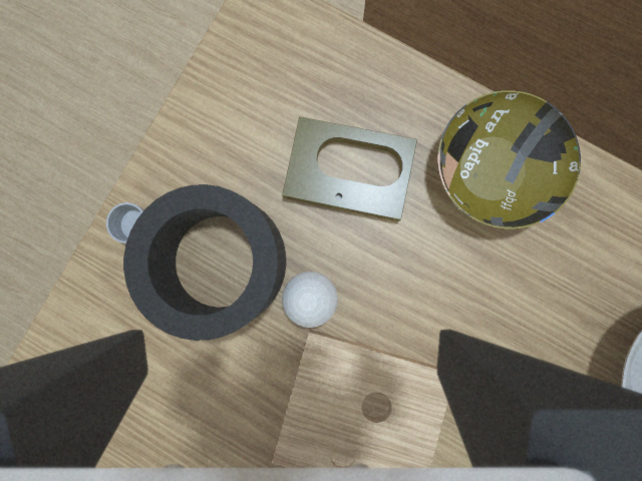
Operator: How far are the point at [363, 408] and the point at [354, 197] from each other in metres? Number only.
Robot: 0.17
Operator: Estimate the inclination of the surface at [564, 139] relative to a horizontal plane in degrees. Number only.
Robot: 62
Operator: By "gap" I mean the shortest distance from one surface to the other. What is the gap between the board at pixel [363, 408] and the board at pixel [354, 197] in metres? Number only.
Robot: 0.10
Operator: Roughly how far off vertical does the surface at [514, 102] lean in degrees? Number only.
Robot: 31
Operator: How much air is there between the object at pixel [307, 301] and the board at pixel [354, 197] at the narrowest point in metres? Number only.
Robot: 0.05
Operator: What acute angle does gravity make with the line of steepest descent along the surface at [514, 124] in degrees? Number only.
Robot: 50
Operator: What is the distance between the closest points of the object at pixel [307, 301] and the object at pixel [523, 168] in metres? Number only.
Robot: 0.11
